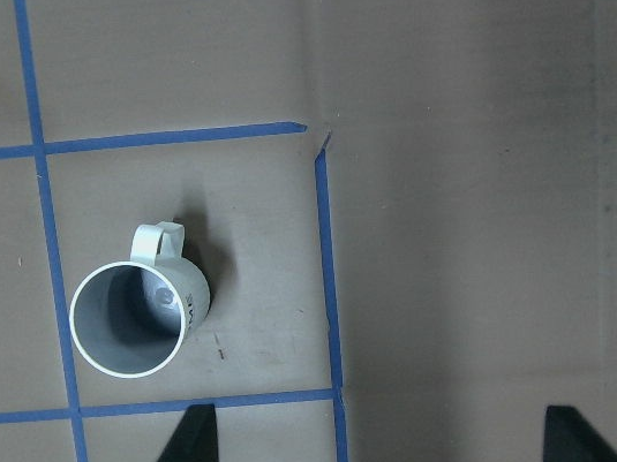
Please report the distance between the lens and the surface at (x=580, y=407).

47.1 cm

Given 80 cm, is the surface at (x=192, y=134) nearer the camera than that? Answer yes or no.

Yes

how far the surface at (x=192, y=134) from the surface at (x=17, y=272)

19.8 cm

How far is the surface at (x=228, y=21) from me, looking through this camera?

45.6 cm

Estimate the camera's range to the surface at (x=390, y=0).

45.0 cm

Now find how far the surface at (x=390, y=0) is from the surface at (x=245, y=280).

26.9 cm

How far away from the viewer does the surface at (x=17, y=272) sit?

48.0 cm

